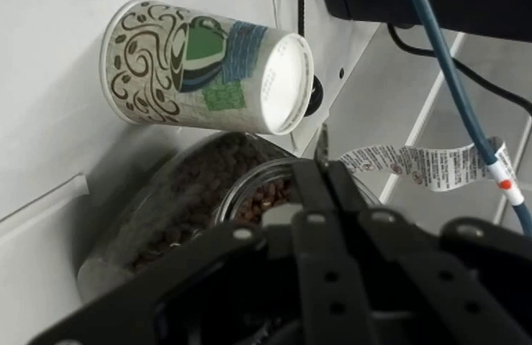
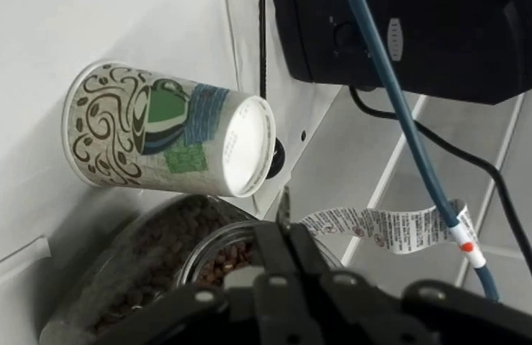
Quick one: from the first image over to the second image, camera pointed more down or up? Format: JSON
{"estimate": "up"}
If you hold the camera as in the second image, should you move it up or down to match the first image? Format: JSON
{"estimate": "down"}
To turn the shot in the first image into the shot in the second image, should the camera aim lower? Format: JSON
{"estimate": "no"}
